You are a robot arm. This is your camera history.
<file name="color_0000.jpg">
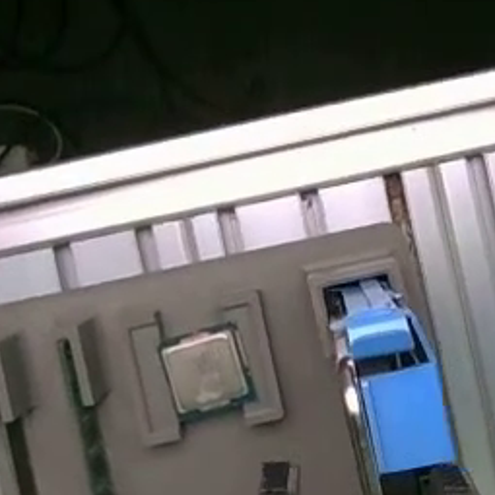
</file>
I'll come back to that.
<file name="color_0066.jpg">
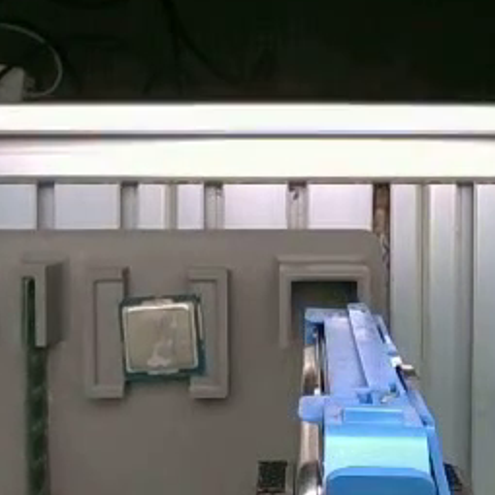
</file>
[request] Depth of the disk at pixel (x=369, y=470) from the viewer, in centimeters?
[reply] 12.2
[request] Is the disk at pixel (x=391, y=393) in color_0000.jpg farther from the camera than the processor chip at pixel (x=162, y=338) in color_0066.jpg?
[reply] Nope
